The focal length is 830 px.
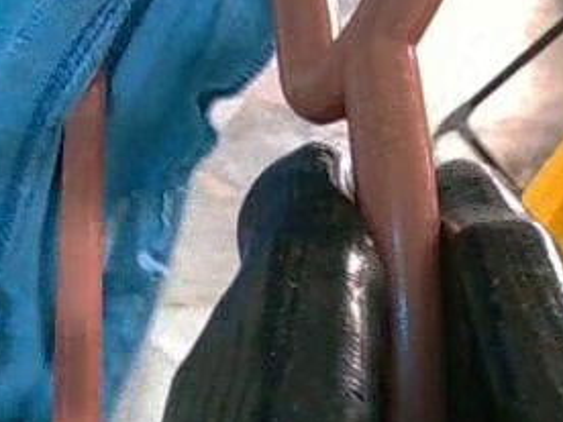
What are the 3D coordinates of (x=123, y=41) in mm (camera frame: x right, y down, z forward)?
(-29, -32, 154)

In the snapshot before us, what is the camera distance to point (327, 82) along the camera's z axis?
0.088 m

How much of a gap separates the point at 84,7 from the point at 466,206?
93 mm

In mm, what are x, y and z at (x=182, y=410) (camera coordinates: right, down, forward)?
(-7, 15, 63)

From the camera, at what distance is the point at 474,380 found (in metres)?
0.064

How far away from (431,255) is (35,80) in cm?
10.7

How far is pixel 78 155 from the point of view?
0.501ft

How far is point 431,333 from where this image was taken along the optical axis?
71 millimetres

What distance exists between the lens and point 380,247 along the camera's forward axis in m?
0.074

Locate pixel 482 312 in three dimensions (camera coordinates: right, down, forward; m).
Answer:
(0.016, 0.008, 0.065)

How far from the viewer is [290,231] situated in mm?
72

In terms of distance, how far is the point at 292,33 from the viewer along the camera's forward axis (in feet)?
0.309

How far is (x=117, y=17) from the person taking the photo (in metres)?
0.141

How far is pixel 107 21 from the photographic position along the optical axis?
0.467ft
